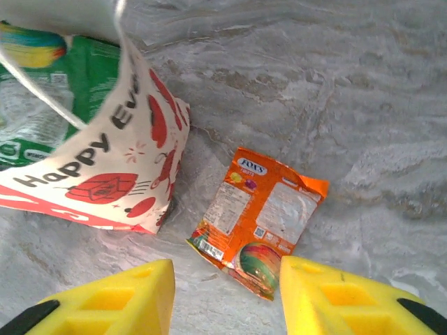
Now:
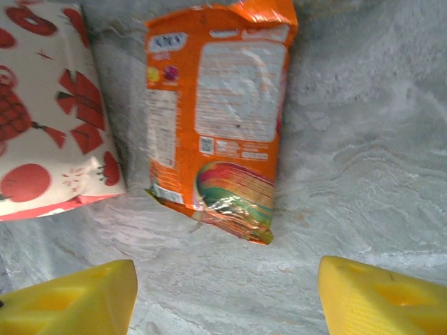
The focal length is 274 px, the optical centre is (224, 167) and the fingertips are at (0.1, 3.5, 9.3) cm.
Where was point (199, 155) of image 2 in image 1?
[251, 235]
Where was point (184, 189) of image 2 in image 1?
[229, 251]
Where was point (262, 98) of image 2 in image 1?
[299, 222]
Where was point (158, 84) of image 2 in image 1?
[237, 184]
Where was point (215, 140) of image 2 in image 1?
[266, 232]
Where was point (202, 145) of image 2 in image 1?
[256, 231]
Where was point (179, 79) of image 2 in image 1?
[255, 190]
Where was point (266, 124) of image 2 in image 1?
[295, 235]
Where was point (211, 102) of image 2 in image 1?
[272, 211]
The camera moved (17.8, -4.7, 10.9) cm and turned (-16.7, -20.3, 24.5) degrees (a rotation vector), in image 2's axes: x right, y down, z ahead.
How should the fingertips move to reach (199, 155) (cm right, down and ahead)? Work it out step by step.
In image 1: (251, 235)
Lens distortion: small
Corrected for the turn = (251, 235) rotated by (16.7, 20.3, -24.5) degrees = (365, 117)
Shift in x = 365 - 199 = 166 px
Pixels from centre = 365 - 224 = 141 px
Depth = (focal length · move right - pixels from centre · move ahead) / shift = (274 · 17.8 - 141 · 10.9) / 166 = (4877.2 - 1536.9) / 166 = 3340.3 / 166 = 20.1 cm
Right of the camera = (x - centre x) · depth / focal length = (199 - 224) · 20.1 / 274 = -1.8 cm
Down from the camera = (y - centre y) · depth / focal length = (155 - 167) · 20.1 / 274 = -0.9 cm
From the fingertips = (right, down, depth) - fingertips = (-1.8, -0.9, 20.1) - (0.1, 3.5, 9.3) = (-1.9, -4.4, 10.8) cm
Is that point where the fingertips would close? no
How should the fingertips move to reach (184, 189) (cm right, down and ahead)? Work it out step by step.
In image 1: (229, 251)
Lens distortion: small
Corrected for the turn = (229, 251) rotated by (16.7, 20.3, -24.5) degrees = (346, 142)
Shift in x = 346 - 184 = 162 px
Pixels from centre = 346 - 224 = 122 px
Depth = (focal length · move right - pixels from centre · move ahead) / shift = (274 · 17.8 - 122 · 10.9) / 162 = (4877.2 - 1329.8) / 162 = 3547.4 / 162 = 21.9 cm
Right of the camera = (x - centre x) · depth / focal length = (184 - 224) · 21.9 / 274 = -3.2 cm
Down from the camera = (y - centre y) · depth / focal length = (189 - 167) · 21.9 / 274 = 1.8 cm
From the fingertips = (right, down, depth) - fingertips = (-3.2, 1.8, 21.9) - (0.1, 3.5, 9.3) = (-3.3, -1.7, 12.6) cm
Is that point where the fingertips would close? no
